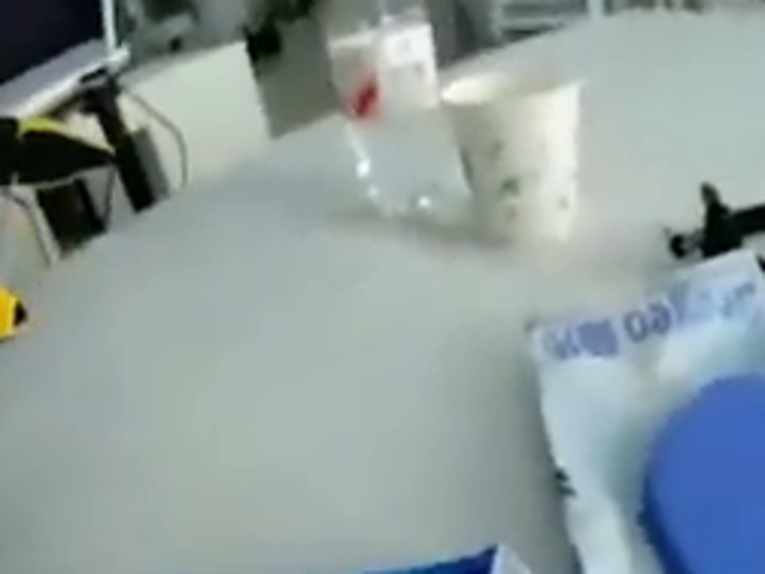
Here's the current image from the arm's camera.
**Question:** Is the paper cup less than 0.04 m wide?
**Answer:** No

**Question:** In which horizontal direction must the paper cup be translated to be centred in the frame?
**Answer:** left

